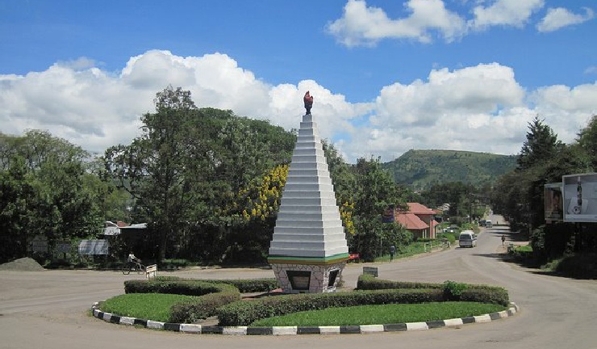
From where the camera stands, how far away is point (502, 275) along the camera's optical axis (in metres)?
31.2

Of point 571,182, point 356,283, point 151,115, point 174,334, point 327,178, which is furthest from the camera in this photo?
point 151,115

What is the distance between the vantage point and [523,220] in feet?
234

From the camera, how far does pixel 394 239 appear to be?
4675cm

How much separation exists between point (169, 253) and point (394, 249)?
66.7 feet

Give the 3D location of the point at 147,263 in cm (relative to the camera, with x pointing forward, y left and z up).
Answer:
(4094, 1237, -729)

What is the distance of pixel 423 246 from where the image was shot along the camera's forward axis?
198 ft

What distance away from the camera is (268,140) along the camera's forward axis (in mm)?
69938

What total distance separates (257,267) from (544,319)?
89.6 feet

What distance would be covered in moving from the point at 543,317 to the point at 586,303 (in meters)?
4.33

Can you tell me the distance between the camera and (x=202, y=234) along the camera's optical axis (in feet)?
145

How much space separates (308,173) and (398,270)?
60.7ft

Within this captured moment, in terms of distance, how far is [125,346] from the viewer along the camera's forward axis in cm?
1206

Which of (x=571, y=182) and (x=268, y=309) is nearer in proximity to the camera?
(x=268, y=309)

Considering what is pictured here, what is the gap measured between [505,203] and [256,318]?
73.1 metres

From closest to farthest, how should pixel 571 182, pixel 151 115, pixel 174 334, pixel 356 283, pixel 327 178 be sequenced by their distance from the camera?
pixel 174 334 < pixel 327 178 < pixel 356 283 < pixel 571 182 < pixel 151 115

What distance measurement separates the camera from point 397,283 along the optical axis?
2003 centimetres

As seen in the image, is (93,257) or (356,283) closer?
(356,283)

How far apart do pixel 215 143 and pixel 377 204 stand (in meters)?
15.4

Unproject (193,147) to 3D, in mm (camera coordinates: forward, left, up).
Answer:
(39688, 8343, 2142)

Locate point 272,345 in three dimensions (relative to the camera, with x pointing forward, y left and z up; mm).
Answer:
(12227, 640, -4166)

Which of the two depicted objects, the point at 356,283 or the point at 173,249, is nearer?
the point at 356,283

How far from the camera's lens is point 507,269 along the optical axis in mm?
36125
